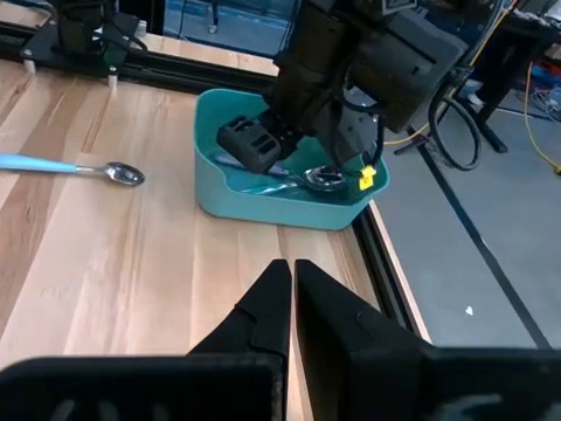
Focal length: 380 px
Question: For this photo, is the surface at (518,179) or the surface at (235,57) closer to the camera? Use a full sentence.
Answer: For the surface at (518,179) versus the surface at (235,57), closer to the camera is the surface at (235,57).

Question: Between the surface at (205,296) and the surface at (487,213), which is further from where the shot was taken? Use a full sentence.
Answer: Of the surface at (487,213) and the surface at (205,296), the one sitting further away is the surface at (487,213).

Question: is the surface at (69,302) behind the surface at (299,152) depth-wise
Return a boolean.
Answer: false

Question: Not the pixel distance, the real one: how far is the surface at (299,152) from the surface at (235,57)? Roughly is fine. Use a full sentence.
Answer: Measured in 3D, the distance from the surface at (299,152) to the surface at (235,57) is 29cm.

